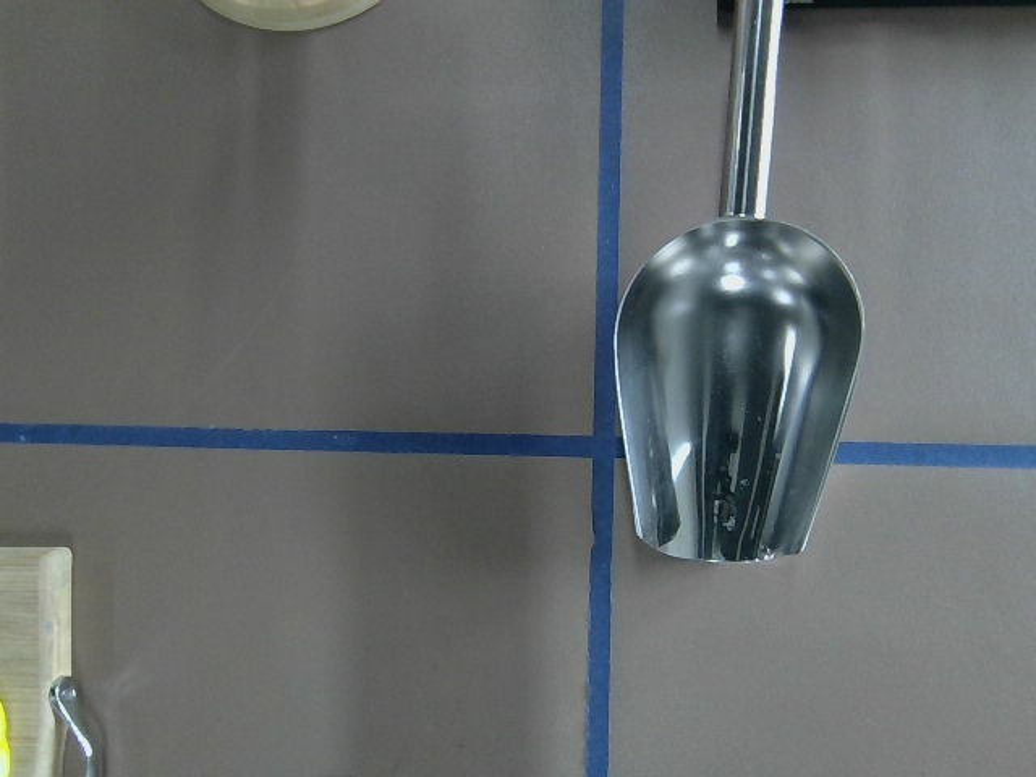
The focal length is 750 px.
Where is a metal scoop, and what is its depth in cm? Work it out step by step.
Pixel: (738, 389)
Edge pixels: (646, 264), (862, 303)
Apparent size = √((862 − 646)² + (303 − 264)²) = 219 px
Real size ≈ 8.6 cm
Distance from the camera = focal length × real size / apparent size = 750 × 8.6 / 219 = 29.5 cm
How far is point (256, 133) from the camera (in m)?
0.37
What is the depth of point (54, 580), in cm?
35.8
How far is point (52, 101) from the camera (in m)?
0.38
